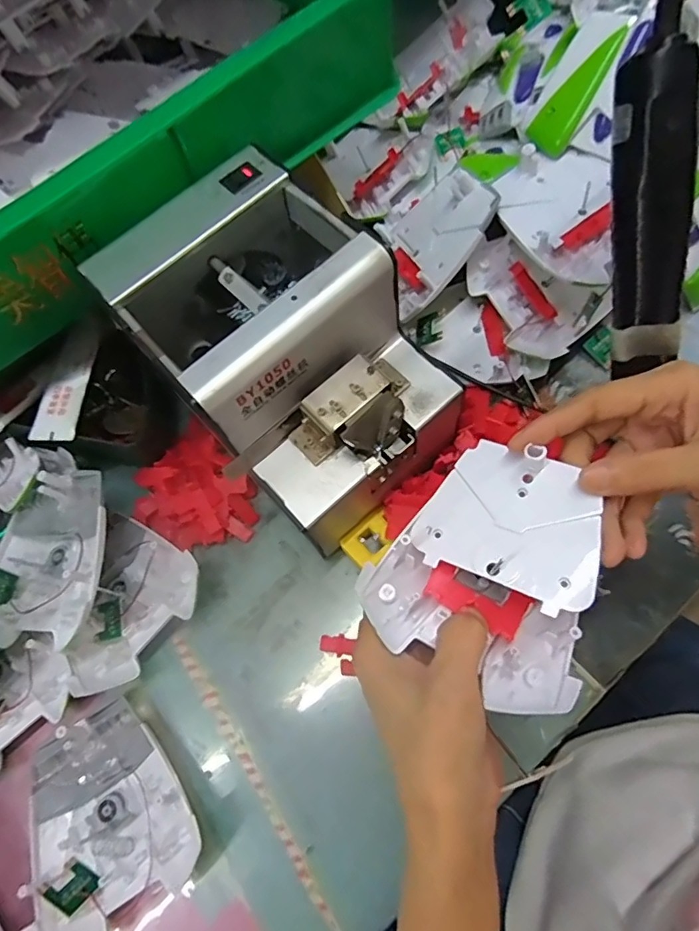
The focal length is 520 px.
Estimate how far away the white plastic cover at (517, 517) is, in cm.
24.8
